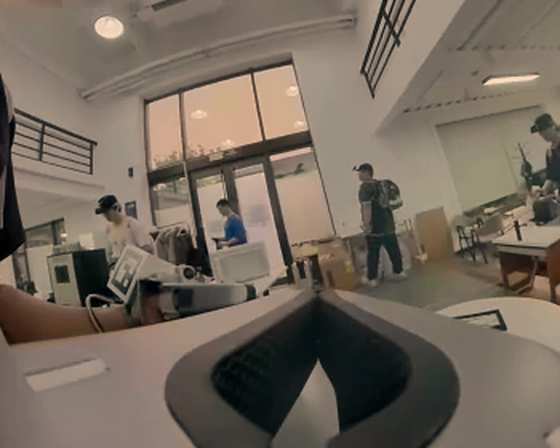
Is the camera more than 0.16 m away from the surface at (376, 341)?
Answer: No.
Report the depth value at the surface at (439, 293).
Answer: ~2.24 m.
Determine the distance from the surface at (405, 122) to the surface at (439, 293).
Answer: ~3.17 m.
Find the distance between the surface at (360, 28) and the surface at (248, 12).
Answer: ~2.38 m.
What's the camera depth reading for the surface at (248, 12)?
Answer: ~3.77 m.
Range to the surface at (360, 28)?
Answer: ~3.38 m.
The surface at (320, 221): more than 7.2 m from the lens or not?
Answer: No.
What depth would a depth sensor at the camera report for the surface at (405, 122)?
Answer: ~3.82 m.
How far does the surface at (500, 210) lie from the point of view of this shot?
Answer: ~3.52 m.
